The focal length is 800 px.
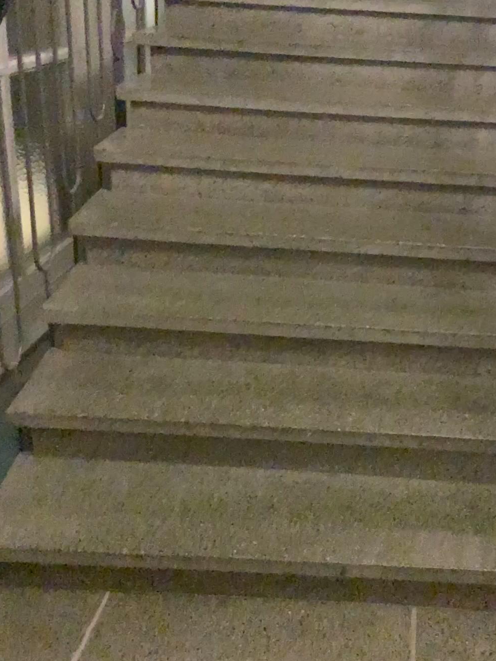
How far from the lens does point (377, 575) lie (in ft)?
6.33

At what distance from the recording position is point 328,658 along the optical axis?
5.85 ft

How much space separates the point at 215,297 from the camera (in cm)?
237

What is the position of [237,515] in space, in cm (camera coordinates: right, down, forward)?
(-2, 46, 200)

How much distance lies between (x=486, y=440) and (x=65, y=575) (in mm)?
1125

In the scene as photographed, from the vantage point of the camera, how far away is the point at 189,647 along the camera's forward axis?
181cm

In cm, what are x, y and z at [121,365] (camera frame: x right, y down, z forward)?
(-36, 10, 229)

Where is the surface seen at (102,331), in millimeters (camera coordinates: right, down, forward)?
(-439, 3, 2447)

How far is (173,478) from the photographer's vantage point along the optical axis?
2.13 m

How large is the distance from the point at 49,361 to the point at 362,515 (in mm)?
989

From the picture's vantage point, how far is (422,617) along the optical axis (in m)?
1.89

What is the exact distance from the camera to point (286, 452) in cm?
224

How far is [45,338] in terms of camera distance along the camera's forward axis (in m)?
2.43

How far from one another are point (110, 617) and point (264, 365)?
75 cm

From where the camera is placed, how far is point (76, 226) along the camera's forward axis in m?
2.60
